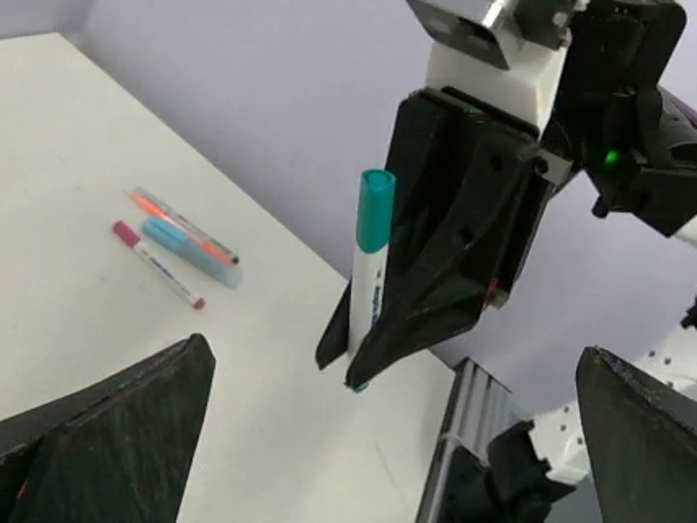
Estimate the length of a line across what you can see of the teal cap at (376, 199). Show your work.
Actual size ≈ 3.0 cm
Endpoints: (371, 253), (379, 170)
Apparent size = √((379 − 371)² + (253 − 170)²) = 83 px
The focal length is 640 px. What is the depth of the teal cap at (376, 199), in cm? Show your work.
Depth = focal length × actual size ÷ apparent size = 640 × 3.0 ÷ 83 = 23.1 cm
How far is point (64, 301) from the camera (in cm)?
56.4
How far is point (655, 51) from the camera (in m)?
0.32
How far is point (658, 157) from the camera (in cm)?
34.5
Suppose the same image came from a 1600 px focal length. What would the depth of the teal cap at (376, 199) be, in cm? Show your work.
Depth = focal length × actual size ÷ apparent size = 1600 × 3.0 ÷ 83 = 57.8 cm
